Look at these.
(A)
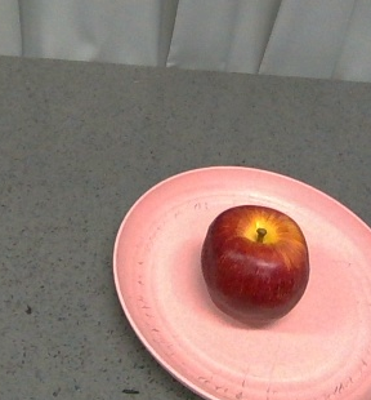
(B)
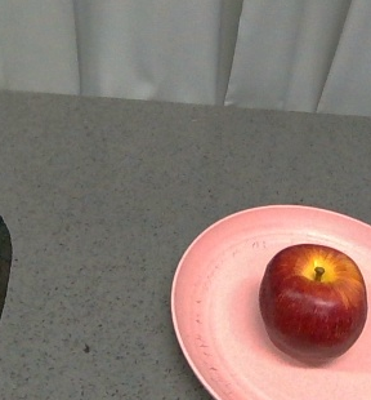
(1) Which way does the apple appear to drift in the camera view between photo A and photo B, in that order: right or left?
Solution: right
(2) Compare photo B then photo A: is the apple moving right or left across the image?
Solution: left
